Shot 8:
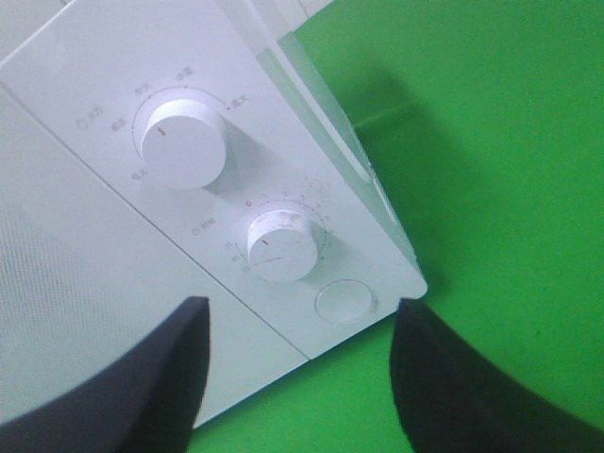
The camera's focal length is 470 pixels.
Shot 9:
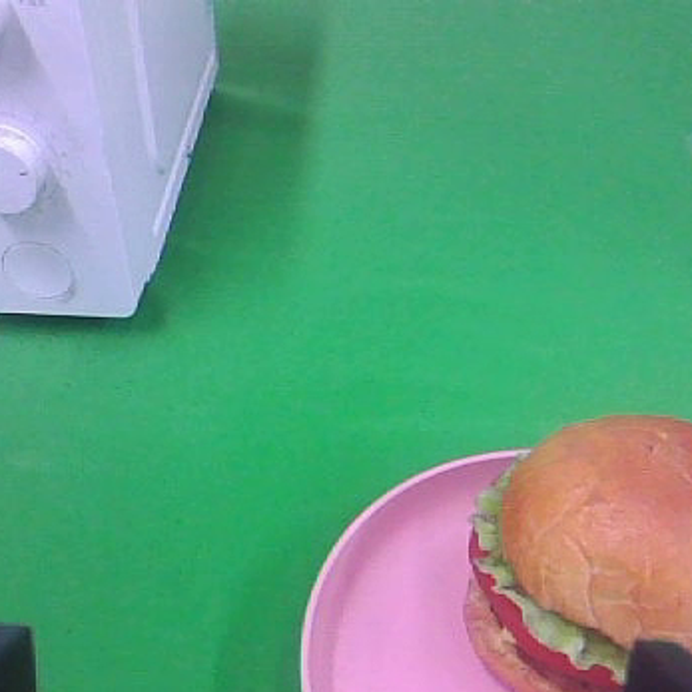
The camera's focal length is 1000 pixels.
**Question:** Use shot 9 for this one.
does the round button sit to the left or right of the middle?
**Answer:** left

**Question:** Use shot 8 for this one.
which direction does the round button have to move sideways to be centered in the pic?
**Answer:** right

